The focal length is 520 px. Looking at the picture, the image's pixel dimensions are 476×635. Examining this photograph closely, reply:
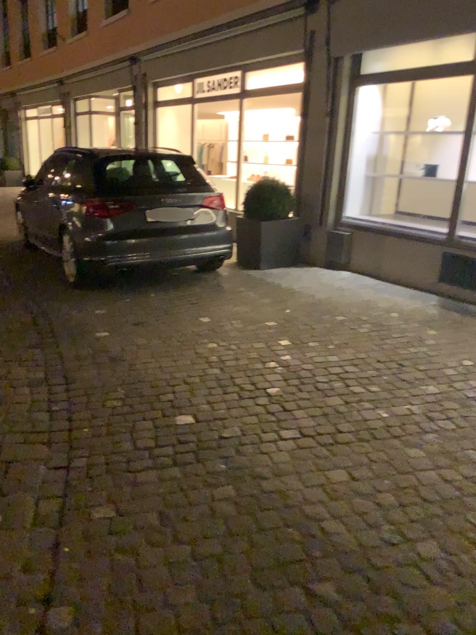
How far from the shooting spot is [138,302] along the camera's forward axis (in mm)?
4824

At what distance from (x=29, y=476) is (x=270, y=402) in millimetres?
1305

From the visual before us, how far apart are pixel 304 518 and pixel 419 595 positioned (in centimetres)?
48

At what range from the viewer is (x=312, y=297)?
4.98 metres

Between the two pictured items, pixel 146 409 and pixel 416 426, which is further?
pixel 146 409

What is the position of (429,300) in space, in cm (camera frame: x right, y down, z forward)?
(180, -10, 491)

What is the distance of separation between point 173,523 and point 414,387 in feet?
5.84

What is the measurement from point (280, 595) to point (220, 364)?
6.28ft

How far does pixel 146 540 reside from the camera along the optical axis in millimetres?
1898

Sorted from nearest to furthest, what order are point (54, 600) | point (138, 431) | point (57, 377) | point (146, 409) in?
point (54, 600) → point (138, 431) → point (146, 409) → point (57, 377)

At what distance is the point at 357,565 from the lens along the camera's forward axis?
5.88ft

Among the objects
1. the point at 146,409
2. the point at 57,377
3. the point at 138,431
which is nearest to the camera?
the point at 138,431

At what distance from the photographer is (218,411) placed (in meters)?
2.85

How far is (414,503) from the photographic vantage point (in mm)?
2111

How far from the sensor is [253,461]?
2.39 m

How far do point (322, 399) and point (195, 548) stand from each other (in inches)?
52.6

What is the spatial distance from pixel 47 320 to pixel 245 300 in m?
1.76

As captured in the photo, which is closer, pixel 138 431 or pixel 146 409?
pixel 138 431

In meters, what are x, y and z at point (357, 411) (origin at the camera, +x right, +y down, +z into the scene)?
(0.65, 0.55, 2.85)

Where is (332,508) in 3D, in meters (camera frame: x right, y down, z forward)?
(0.38, 0.79, 2.08)

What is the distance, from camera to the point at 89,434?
262 cm

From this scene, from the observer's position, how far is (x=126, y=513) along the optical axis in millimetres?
2043

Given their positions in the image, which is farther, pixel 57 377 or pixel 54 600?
pixel 57 377
